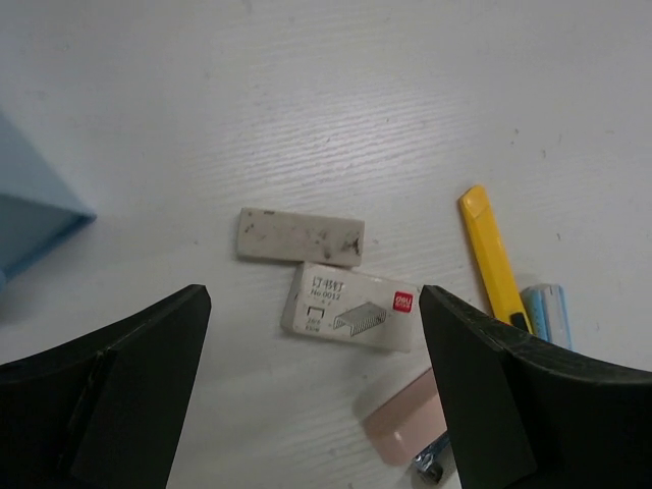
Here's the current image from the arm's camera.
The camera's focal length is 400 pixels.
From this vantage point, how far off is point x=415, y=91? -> approximately 193 millimetres
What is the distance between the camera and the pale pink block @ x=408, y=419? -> approximately 168 millimetres
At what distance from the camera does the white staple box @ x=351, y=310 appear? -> approximately 170 millimetres
